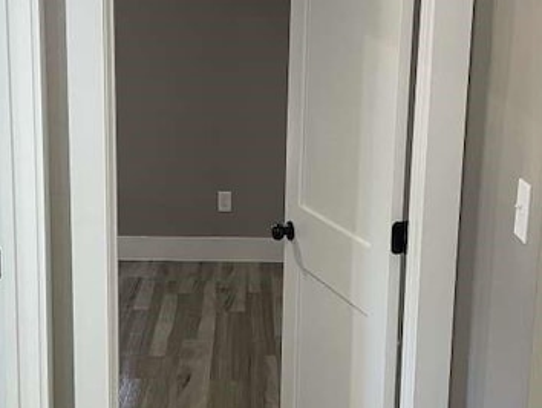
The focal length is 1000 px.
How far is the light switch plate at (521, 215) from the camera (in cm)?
209.8
